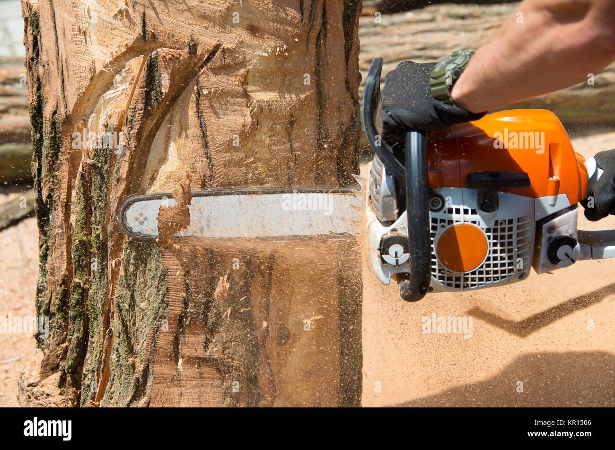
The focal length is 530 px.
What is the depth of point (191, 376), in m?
0.944
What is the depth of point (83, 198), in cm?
95.4
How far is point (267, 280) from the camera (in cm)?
92.5
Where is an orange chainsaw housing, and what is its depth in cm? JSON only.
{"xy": [510, 154], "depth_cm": 74.9}
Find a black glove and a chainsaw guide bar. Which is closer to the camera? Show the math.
Black glove: pixel (416, 101), depth ≈ 67.5 cm
Chainsaw guide bar: pixel (250, 214), depth ≈ 85.1 cm
Compare the depths: 67.5 < 85.1
Closer: black glove
